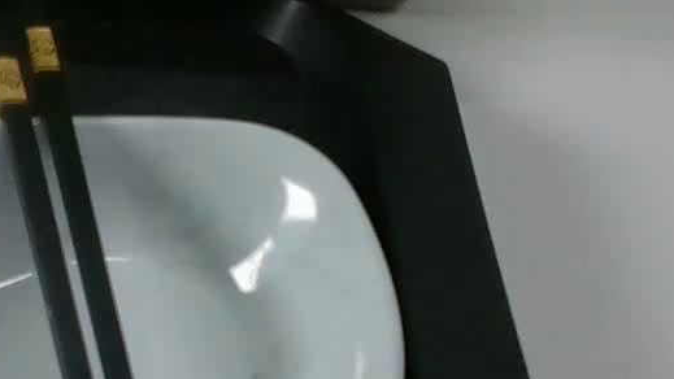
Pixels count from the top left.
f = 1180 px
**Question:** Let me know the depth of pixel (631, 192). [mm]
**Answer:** 346 millimetres

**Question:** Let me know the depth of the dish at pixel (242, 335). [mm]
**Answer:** 270 millimetres

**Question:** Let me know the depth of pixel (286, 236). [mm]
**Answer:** 274 millimetres

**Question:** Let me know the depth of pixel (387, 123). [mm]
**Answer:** 324 millimetres

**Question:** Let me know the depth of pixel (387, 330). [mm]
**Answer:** 246 millimetres

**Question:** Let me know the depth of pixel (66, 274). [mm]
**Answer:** 274 millimetres

